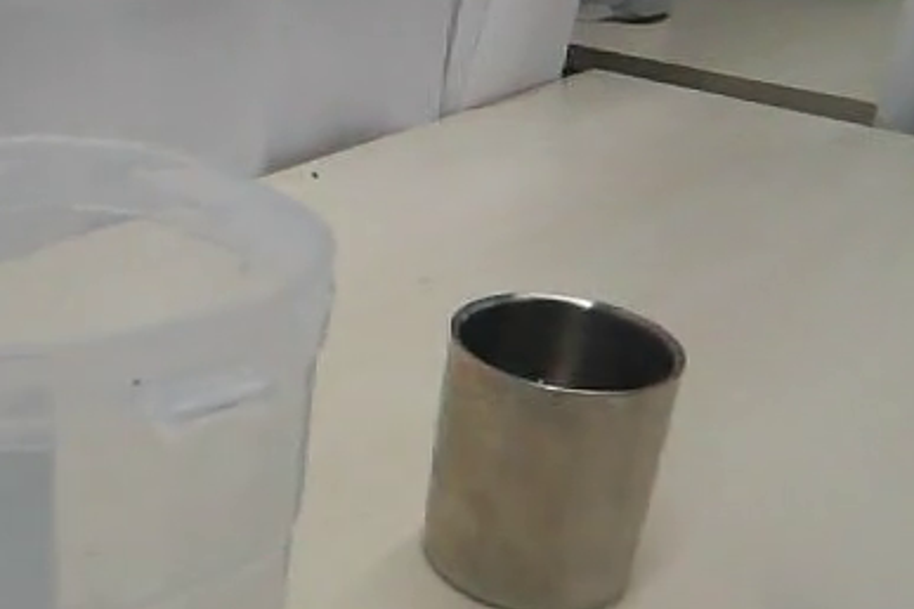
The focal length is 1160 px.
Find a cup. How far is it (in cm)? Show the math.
Position in the image: (544, 520)
Endpoints: (438, 441), (655, 470)
Apparent size = sqrt((655 - 438)**2 + (470 - 441)**2) = 219 px
True size ~ 6.4 cm
Distance from the camera = focal length * true size / apparent size = 1160 * 6.4 / 219 = 33.9 cm
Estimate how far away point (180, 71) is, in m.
0.639
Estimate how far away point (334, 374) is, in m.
0.486
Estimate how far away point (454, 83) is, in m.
0.861
